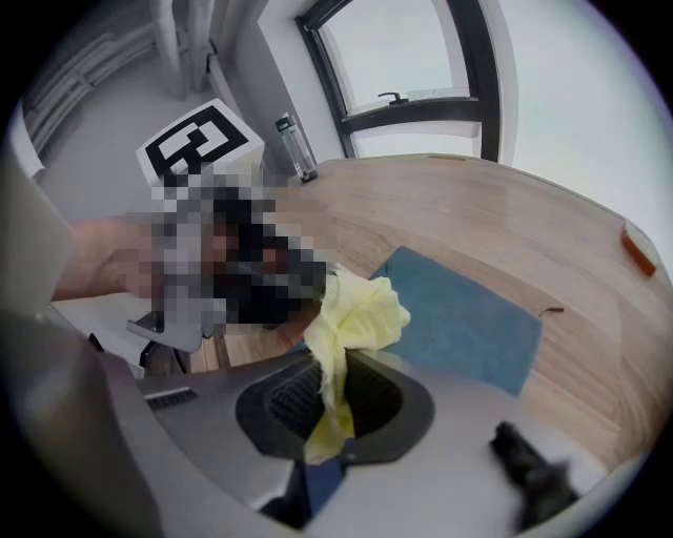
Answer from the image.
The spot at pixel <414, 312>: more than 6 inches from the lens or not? no
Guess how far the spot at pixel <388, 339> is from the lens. 4.4 inches
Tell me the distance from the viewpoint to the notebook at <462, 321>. 3.8 inches
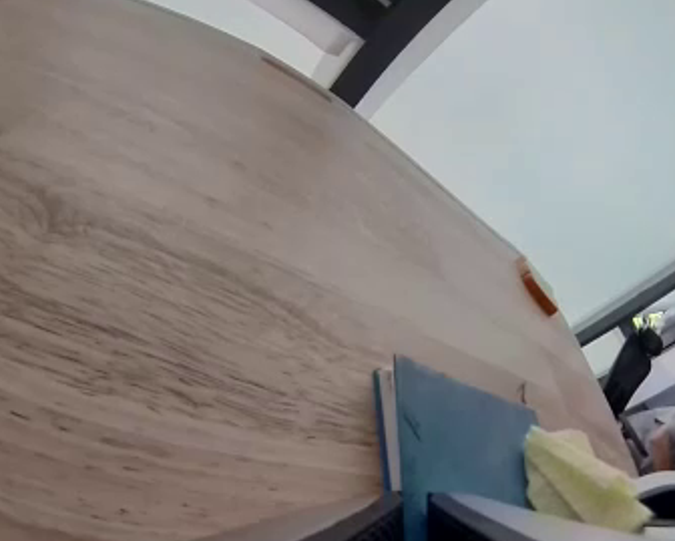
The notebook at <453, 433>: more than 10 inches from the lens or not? no
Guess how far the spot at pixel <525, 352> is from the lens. 10.5 inches
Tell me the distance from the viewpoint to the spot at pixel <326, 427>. 4.2 inches
